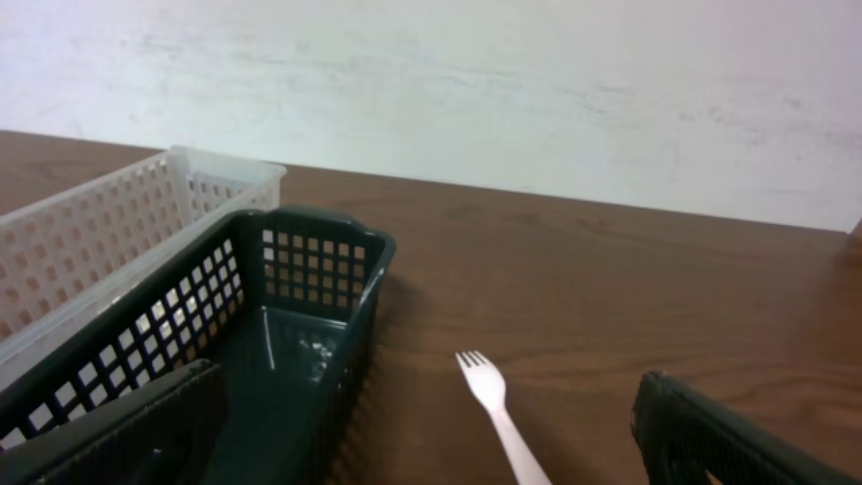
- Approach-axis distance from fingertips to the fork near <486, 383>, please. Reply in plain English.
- The forward distance from the fingertips along the gripper's axis to the fork near <486, 383> is 16.5 cm.
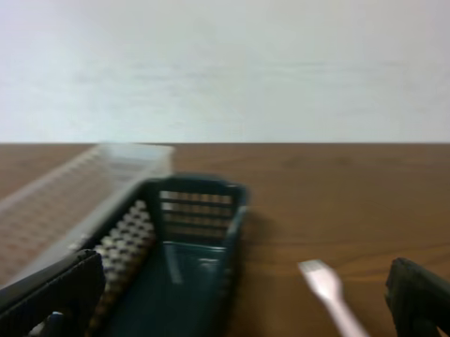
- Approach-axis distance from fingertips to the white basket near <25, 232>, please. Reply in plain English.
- The forward distance from the fingertips along the gripper's axis to the white basket near <25, 232> is 20.6 cm.
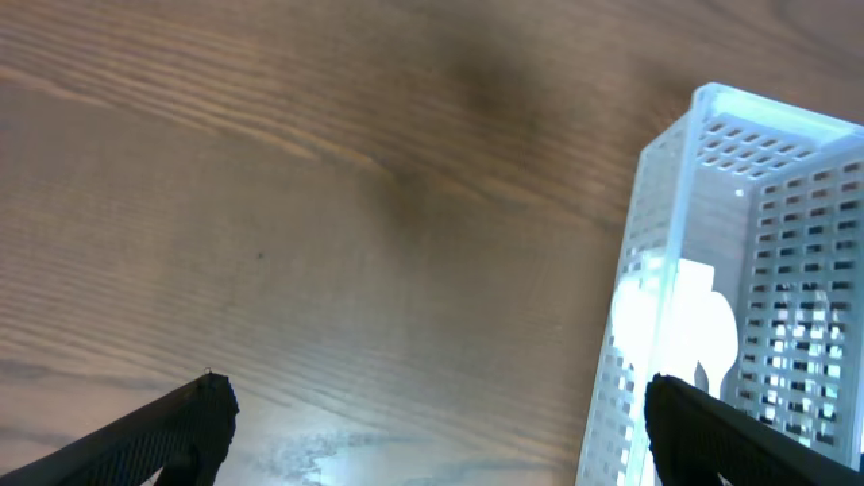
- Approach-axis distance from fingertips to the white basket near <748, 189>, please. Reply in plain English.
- The forward distance from the fingertips along the gripper's axis to the white basket near <748, 189> is 27.4 cm.
